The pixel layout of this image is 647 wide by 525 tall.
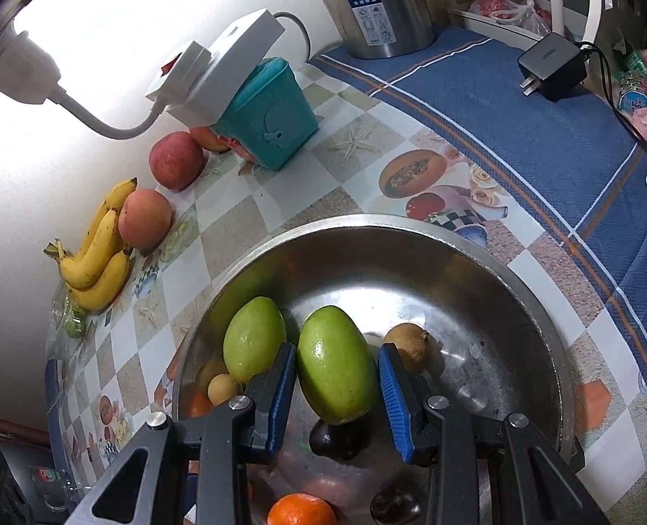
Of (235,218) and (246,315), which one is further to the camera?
(235,218)

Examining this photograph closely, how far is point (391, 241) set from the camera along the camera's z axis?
14.2cm

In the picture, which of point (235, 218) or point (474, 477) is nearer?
point (474, 477)

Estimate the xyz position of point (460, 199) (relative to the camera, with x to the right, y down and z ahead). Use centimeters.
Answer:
(8.7, -4.2, 16.0)

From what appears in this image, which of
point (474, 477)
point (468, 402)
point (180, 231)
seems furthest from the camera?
point (180, 231)

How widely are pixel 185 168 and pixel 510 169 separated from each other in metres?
0.329

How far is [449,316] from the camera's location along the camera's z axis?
0.137 metres

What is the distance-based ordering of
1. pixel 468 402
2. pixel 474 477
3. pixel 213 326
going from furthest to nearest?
pixel 213 326 > pixel 468 402 > pixel 474 477

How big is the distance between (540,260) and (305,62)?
0.395 meters

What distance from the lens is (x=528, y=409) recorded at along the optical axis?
0.090 metres

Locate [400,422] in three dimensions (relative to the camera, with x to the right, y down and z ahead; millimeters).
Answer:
(23, 48, 72)

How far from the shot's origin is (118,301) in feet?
0.966

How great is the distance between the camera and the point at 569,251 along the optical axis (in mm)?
117

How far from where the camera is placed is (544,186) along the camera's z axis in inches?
5.39

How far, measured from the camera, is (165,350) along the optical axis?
22.0cm

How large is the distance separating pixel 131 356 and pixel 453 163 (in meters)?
0.358

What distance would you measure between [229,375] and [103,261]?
264mm

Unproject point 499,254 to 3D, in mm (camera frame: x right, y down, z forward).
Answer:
(101, -6, 136)

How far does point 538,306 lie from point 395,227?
80mm

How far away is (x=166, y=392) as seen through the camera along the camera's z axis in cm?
20.2

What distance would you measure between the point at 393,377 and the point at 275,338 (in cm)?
8.1

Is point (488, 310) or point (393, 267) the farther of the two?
point (393, 267)

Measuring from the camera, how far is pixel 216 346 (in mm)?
173
